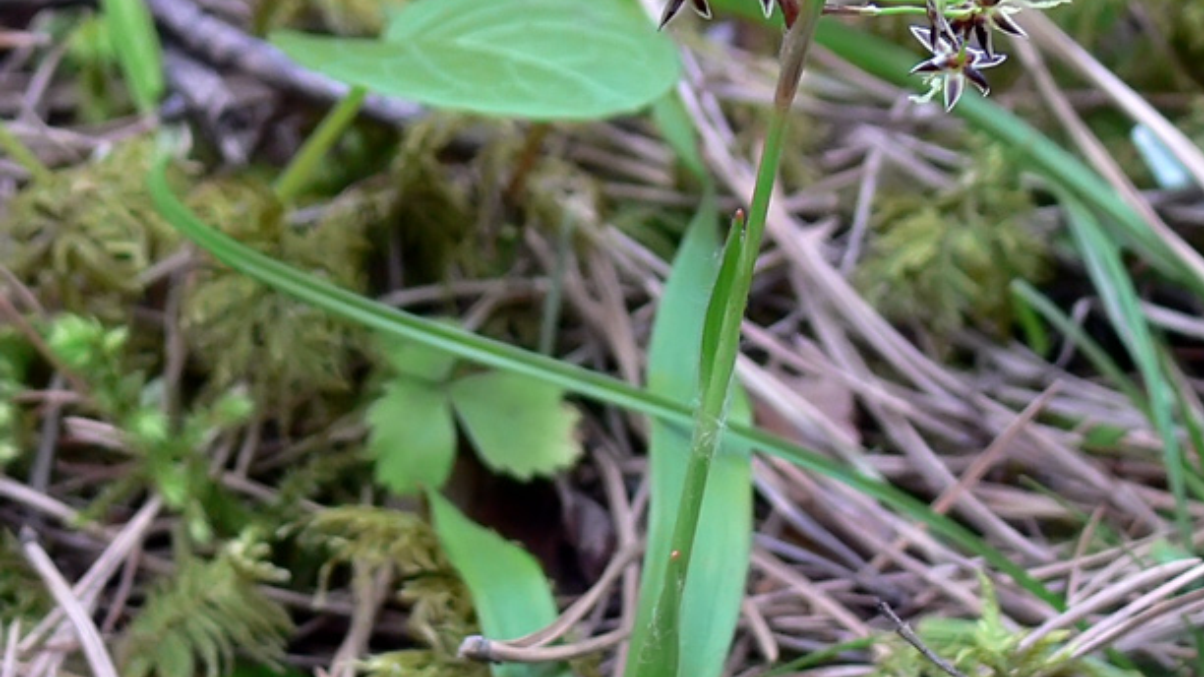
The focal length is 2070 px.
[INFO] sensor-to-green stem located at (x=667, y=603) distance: 20.1 cm
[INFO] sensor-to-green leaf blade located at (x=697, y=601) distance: 24.1 cm
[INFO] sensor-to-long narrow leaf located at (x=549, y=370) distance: 25.8 cm
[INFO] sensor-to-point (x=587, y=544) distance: 28.4 cm
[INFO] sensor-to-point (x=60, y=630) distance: 27.1 cm
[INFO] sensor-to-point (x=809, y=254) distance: 31.1 cm
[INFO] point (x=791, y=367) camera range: 30.4 cm
